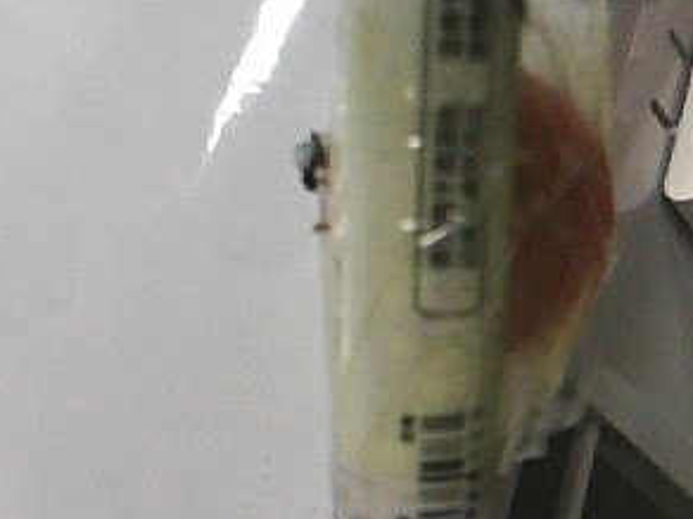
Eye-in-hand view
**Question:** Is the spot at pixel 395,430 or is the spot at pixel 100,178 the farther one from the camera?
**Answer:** spot at pixel 100,178

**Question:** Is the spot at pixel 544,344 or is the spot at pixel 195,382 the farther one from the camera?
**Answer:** spot at pixel 195,382

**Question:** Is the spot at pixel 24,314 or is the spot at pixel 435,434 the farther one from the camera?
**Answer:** spot at pixel 24,314

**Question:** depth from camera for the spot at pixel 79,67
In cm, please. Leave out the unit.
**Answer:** 32.0

